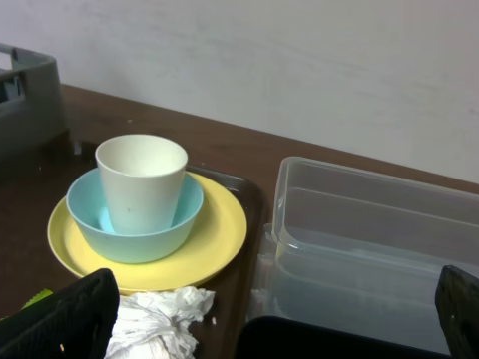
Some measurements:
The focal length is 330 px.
> Hit the cup from its left side, as seen in the image: would it move toward the picture's middle?
Yes
> If I crop the image to keep only what lies right of the gripper, will the cup still be in the crop?
No
